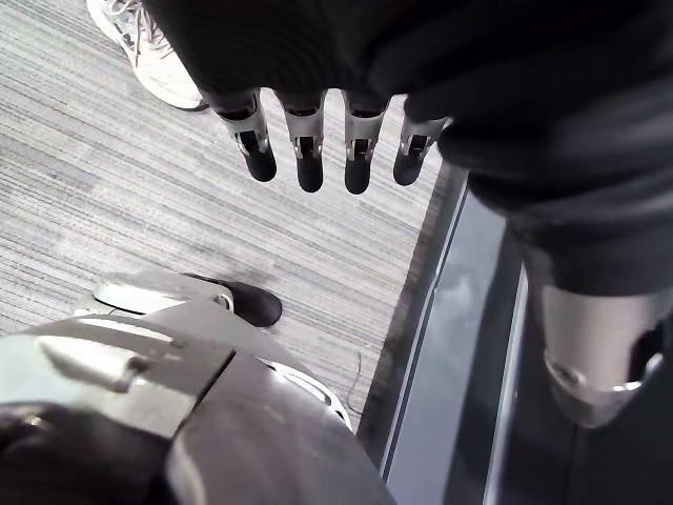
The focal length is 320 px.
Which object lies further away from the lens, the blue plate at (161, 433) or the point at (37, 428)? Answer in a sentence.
I don't see the blue plate anywhere in the frame.
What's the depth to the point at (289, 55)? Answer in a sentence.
In camera coordinates, the point at (289, 55) has a depth of 0.072 meters.
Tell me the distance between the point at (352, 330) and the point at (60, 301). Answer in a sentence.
The estimated distance from the point at (60, 301) to the point at (352, 330) is 0.468 meters.
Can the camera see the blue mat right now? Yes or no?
No
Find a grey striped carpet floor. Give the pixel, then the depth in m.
(127, 201), 0.532 meters
